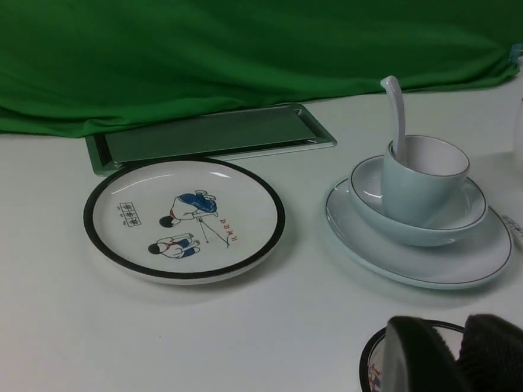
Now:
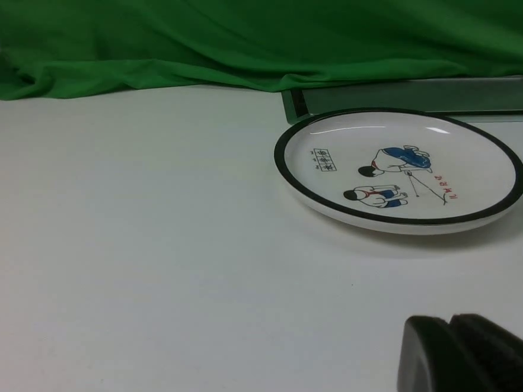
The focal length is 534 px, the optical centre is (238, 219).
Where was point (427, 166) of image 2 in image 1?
[214, 210]
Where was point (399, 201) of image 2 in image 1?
[193, 249]
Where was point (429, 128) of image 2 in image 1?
[213, 173]
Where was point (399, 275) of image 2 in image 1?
[195, 320]
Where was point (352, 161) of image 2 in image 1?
[153, 213]
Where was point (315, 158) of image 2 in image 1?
[122, 214]
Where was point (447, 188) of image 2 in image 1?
[229, 231]
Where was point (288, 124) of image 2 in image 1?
[94, 177]
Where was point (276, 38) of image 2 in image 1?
[72, 88]
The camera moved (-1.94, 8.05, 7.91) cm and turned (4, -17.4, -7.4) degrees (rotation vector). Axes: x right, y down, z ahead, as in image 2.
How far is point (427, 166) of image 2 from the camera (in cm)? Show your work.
Match in image 1: (214, 210)
Lens distortion: small
Corrected for the turn = (214, 210) rotated by (-4, 17.4, 7.4) degrees = (378, 255)
Disparity in y = 255 - 166 = 89 px
Pixels from centre = 255 - 219 = 36 px
Depth = (focal length × move down - pixels from centre × move ahead) / disparity = (534 × 8.05 - 36 × 7.91) / 89 = (4298.7 - 284.76) / 89 = 4013.94 / 89 = 45.1 cm
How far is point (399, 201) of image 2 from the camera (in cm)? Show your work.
Match in image 1: (193, 249)
Lens distortion: small
Corrected for the turn = (193, 249) rotated by (-4, 17.4, 7.4) degrees = (351, 292)
Disparity in y = 292 - 201 = 91 px
Pixels from centre = 292 - 219 = 73 px
Depth = (focal length × move down - pixels from centre × move ahead) / disparity = (534 × 8.05 - 73 × 7.91) / 91 = (4298.7 - 577.43) / 91 = 3721.27 / 91 = 40.9 cm
